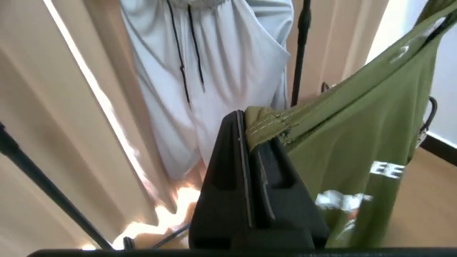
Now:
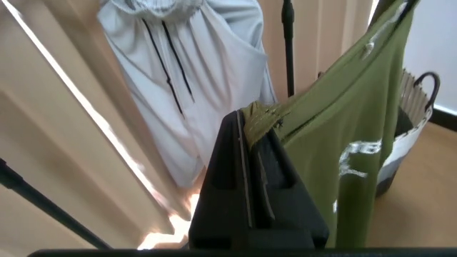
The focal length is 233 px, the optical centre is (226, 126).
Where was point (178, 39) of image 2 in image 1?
[201, 26]
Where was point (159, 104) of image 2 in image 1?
[166, 91]
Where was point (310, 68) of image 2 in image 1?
[314, 78]
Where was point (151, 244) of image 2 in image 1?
[133, 234]
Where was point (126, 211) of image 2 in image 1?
[113, 196]
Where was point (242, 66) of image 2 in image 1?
[264, 61]
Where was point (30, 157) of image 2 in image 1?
[24, 126]
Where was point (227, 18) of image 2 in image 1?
[256, 12]
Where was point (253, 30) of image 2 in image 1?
[282, 27]
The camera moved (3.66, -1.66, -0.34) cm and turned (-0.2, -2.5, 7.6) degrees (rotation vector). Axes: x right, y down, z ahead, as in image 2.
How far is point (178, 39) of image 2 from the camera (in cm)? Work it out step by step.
Same point in image 1: (201, 26)
Lens distortion: small
With the camera's turn undone = (201, 26) rotated by (0.2, 2.5, -7.6) degrees = (198, 29)
Shift in x = 198 - 178 = 20 px
Pixels from centre = 198 - 226 = -28 px
Depth = (focal length * move right - pixels from centre * move ahead) / shift = (233 * 3.66 - (-28) * (-0.34)) / 20 = (852.78 - 9.52) / 20 = 843.26 / 20 = 42.2 cm
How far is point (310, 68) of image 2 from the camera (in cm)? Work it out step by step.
Same point in image 1: (314, 78)
Lens distortion: small
With the camera's turn undone = (314, 78) rotated by (0.2, 2.5, -7.6) degrees = (319, 64)
Shift in x = 319 - 310 = 9 px, too small to triangulate
Depth by eye ~ 109.2 cm
